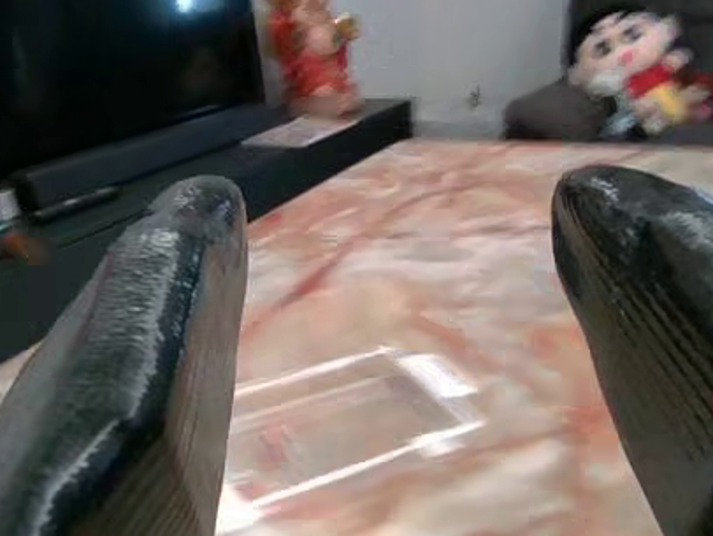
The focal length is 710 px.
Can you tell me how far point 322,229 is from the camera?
74.3cm

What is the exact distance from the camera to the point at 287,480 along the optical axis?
1.254 feet

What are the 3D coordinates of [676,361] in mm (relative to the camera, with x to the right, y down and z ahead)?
(30, 9, 68)

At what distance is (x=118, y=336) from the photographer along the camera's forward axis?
0.060 metres

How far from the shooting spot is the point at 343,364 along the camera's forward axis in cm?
48.7

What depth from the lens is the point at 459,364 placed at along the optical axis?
1.564 ft

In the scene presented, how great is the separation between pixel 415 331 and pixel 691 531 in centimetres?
45.5

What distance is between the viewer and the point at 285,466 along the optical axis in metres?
0.393

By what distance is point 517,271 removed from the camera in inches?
23.97

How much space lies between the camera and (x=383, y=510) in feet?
1.171

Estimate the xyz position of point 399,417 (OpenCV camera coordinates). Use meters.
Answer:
(0.025, 0.088, 0.426)

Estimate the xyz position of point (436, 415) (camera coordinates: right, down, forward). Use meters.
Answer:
(0.047, 0.087, 0.426)

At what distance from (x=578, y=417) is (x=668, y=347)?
1.211 ft

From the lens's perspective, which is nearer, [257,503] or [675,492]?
[675,492]

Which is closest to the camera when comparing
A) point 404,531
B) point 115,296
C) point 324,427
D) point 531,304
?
point 115,296

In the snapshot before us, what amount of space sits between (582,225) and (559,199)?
12 millimetres

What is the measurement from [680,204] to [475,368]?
0.407m

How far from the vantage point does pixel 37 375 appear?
5.9 cm

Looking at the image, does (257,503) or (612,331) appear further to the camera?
(257,503)

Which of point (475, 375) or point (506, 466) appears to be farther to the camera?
point (475, 375)

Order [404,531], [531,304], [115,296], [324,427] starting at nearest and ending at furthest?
[115,296], [404,531], [324,427], [531,304]

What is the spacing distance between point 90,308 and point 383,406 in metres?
0.386

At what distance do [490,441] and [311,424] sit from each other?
0.105m
